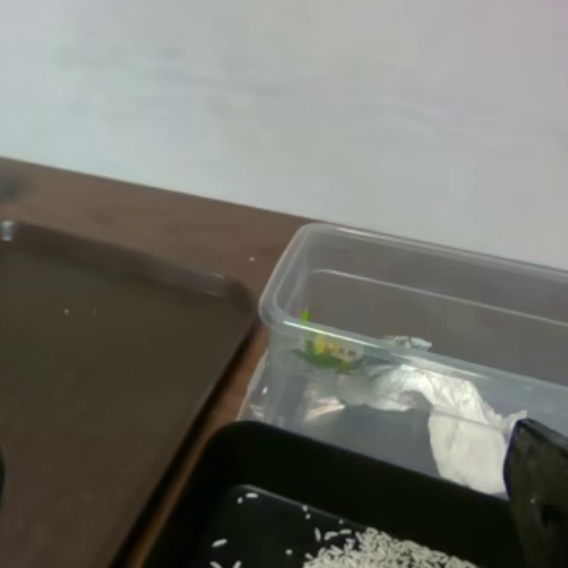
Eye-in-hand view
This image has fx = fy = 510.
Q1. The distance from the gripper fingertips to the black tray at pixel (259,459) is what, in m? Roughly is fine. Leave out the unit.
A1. 0.19

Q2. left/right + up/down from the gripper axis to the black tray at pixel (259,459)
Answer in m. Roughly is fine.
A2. right 0.01 and down 0.13

